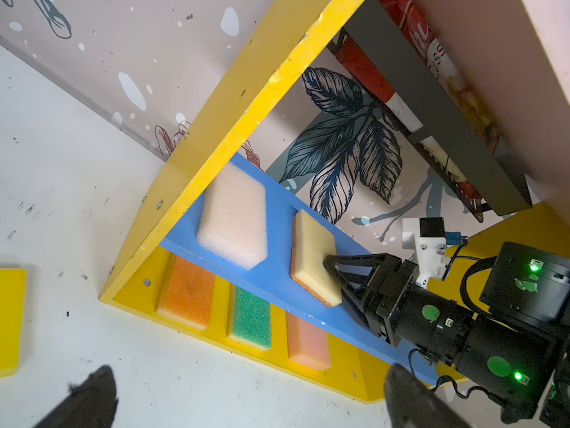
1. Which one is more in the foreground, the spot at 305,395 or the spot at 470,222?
The spot at 305,395.
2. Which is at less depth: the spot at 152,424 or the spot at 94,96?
The spot at 152,424.
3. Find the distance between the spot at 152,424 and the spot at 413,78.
0.439 metres.
